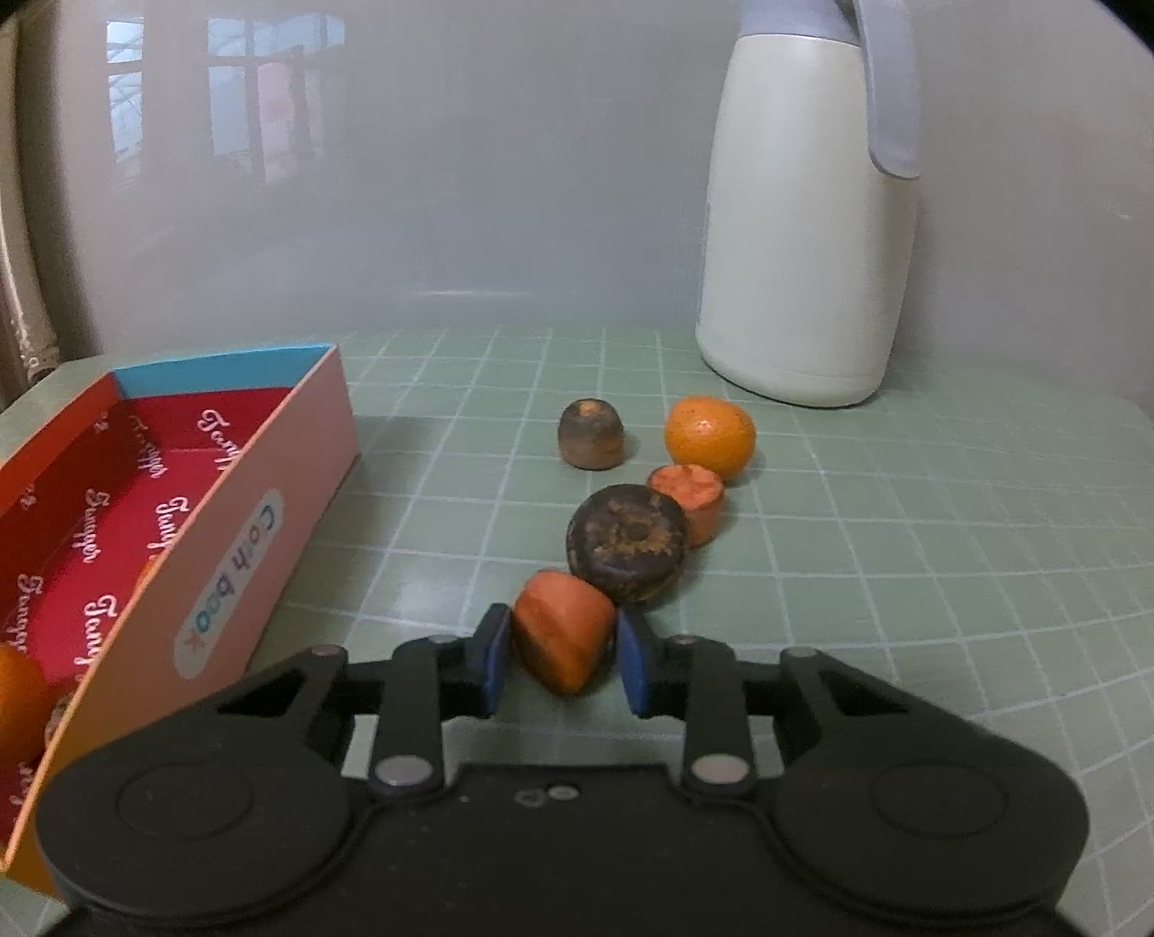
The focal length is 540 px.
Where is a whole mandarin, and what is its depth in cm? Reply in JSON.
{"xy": [710, 440], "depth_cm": 21.6}
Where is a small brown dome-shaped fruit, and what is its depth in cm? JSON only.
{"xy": [591, 433], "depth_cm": 23.4}
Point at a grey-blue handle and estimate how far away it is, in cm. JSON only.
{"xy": [891, 102], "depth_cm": 14.9}
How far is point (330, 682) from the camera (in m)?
0.08
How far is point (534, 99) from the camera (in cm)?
31.6
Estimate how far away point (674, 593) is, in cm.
18.6
